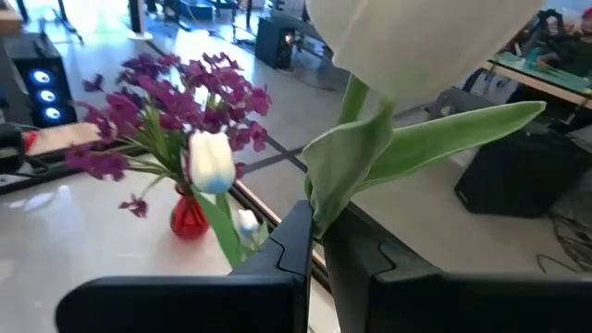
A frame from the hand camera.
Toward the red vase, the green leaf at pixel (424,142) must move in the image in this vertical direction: down.
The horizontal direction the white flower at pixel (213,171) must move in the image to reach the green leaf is right.
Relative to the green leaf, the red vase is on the left in the image.
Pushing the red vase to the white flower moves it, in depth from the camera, closer
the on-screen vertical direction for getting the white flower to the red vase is down
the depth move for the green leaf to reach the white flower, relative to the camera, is farther
